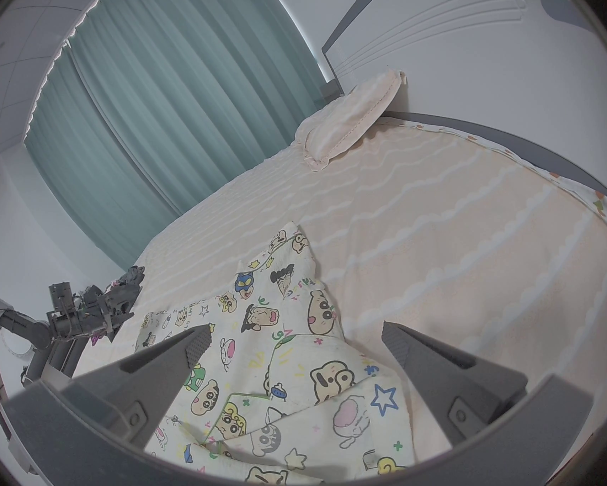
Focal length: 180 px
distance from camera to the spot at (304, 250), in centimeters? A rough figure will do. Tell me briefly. Approximately 30 centimeters.
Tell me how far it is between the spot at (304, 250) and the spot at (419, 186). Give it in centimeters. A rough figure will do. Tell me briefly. Looks like 23 centimeters.
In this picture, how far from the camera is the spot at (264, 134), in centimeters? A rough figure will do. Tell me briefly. Maybe 131 centimeters.
